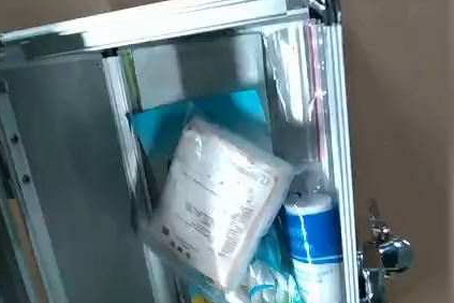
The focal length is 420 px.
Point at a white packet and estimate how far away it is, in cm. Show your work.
Location: (225, 188)
Edge pixels: (163, 188), (263, 233)
Span in the image = √((263 - 163)² + (233 - 188)²) = 110 px
Actual span ≈ 7.5 cm
Depth = focal length · actual span / span in the image = 420 · 7.5 / 110 = 28.6 cm
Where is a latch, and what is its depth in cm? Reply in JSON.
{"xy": [385, 256], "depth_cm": 18.9}
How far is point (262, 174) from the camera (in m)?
0.25
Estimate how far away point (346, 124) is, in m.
0.16
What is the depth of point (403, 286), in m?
0.30
